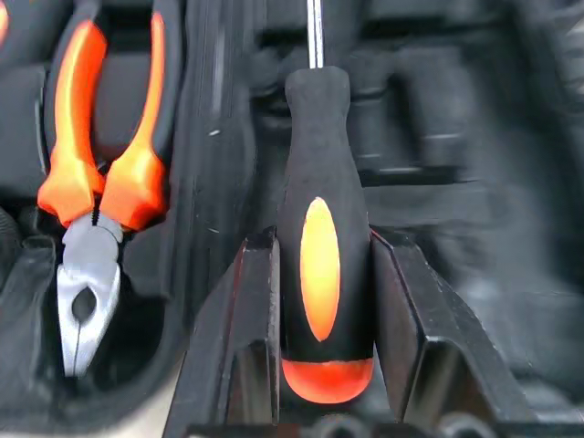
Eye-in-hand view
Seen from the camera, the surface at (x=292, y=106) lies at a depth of one hundred one millimetres.
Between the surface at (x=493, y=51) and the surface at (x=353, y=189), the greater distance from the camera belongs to the surface at (x=493, y=51).
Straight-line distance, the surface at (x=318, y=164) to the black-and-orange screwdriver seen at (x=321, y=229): eighteen millimetres.
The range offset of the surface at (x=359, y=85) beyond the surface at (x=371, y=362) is sixty-five millimetres.
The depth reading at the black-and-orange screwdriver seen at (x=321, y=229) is eighty millimetres.
